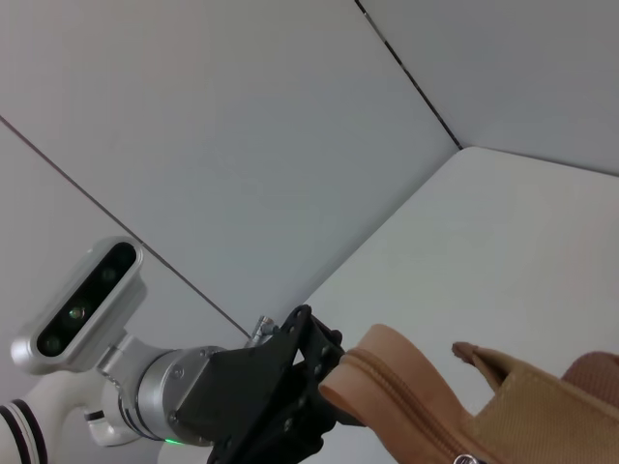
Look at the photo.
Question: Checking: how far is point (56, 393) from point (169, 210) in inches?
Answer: That's roughly 13.2 inches.

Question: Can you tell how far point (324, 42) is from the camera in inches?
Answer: Approximately 28.7 inches.

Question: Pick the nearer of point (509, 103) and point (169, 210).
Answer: Point (509, 103), by the look of it.

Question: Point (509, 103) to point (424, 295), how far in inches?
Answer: 8.9 inches or so.

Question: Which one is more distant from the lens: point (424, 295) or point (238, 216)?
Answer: Point (238, 216) is the farther one.

